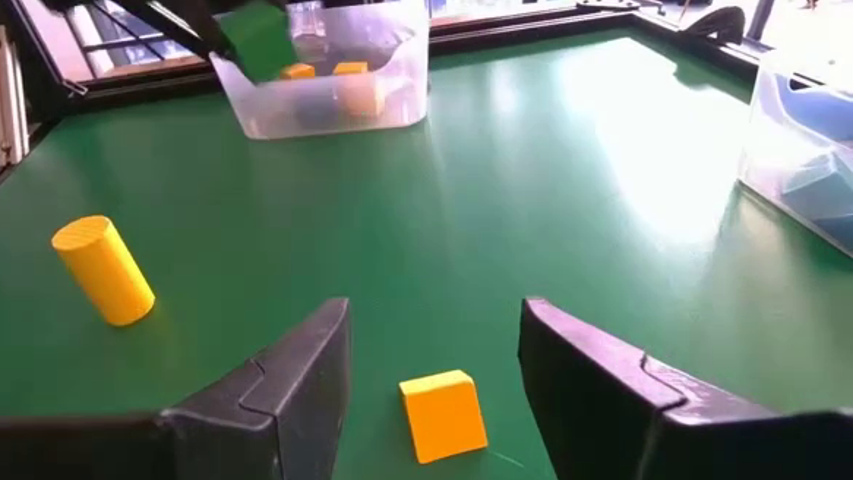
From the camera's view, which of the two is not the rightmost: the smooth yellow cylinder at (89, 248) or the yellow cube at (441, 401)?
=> The smooth yellow cylinder
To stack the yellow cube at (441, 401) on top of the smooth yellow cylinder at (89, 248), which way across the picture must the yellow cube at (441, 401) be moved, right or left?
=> Left
